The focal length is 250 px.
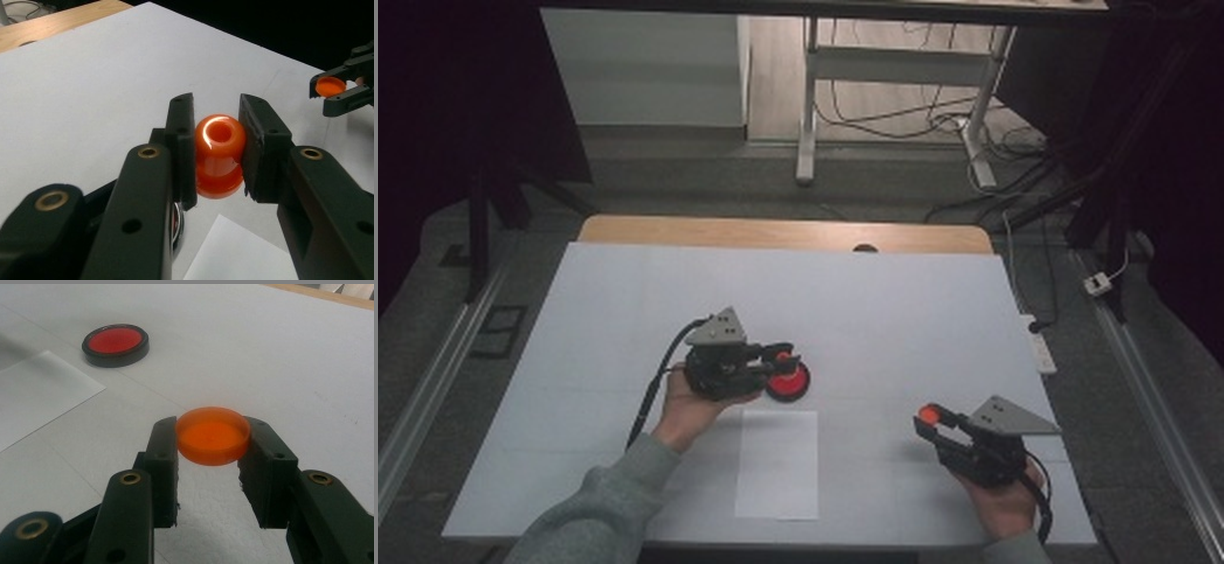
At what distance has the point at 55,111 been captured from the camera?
0.859 ft

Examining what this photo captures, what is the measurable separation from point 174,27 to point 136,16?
7.8 centimetres

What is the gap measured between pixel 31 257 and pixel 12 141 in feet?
0.734

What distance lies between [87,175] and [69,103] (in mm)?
101

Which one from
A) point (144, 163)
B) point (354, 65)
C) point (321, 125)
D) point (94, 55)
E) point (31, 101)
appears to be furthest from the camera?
point (94, 55)

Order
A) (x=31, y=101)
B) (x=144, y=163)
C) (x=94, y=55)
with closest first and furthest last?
(x=144, y=163) < (x=31, y=101) < (x=94, y=55)

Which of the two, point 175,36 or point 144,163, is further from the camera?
point 175,36

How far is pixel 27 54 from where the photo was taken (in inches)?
13.03

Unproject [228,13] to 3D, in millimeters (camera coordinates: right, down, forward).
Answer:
(96, -292, 576)

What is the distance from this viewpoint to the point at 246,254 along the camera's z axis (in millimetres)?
184

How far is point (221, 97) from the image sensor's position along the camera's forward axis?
32.8cm

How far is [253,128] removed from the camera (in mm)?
86

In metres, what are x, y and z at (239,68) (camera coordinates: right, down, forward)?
(0.082, -0.113, 0.393)

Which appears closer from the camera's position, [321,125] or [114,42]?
[321,125]

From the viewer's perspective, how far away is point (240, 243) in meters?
0.190

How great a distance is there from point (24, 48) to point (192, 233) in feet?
1.078

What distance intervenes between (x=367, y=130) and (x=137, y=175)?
1.208 feet

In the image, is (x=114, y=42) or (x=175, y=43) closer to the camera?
(x=114, y=42)

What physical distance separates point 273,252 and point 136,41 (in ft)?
1.169

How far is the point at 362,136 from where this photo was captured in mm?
314

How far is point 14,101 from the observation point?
0.263 meters

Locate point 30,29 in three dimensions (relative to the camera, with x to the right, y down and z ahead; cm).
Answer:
(-25.7, -18.3, 42.5)

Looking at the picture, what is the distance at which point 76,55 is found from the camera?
348 millimetres
